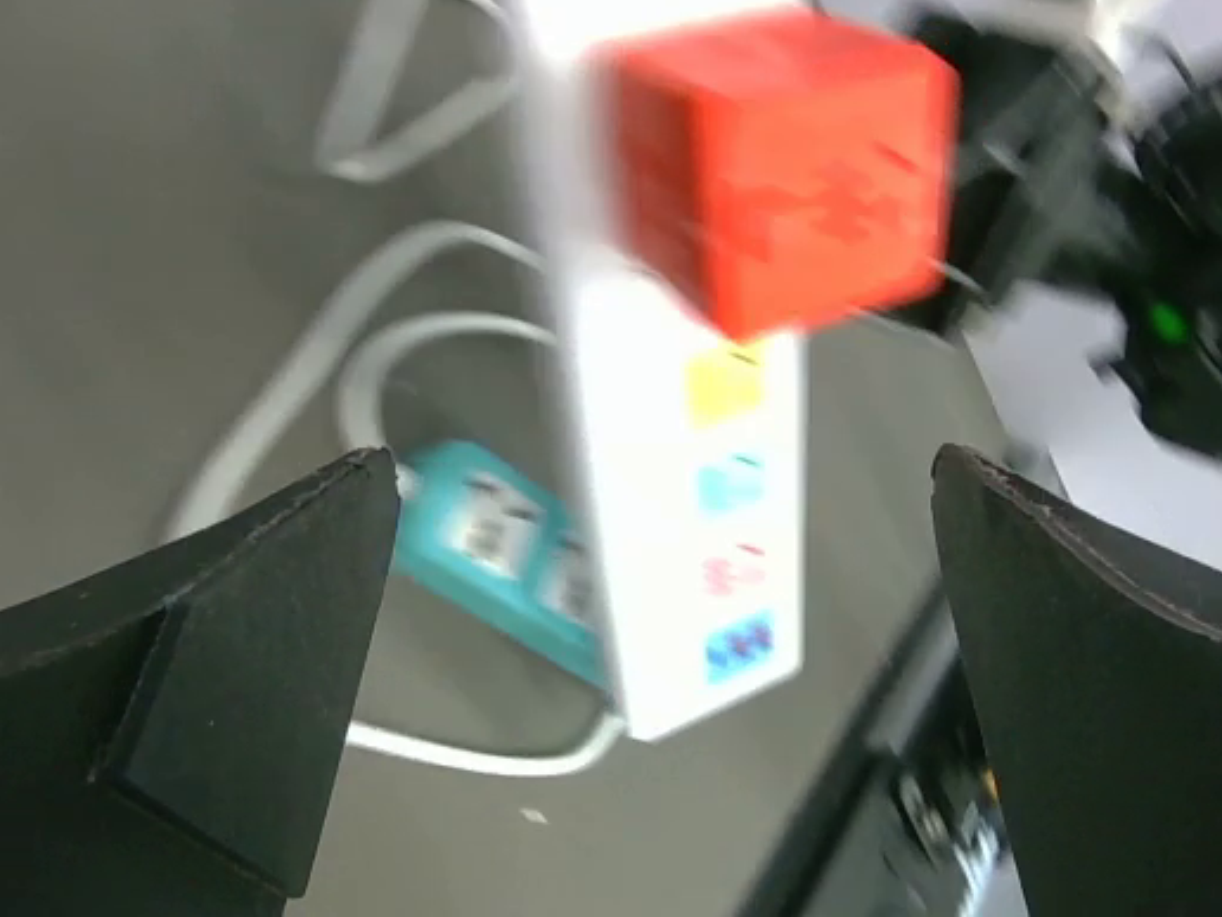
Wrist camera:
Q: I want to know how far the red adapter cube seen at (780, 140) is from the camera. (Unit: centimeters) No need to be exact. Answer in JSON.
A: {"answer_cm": 19}
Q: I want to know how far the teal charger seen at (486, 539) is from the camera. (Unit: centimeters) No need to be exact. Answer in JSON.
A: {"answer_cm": 36}
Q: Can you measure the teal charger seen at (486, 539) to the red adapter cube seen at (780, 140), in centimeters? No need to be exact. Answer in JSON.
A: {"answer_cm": 22}
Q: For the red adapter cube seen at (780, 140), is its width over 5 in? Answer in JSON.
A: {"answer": false}
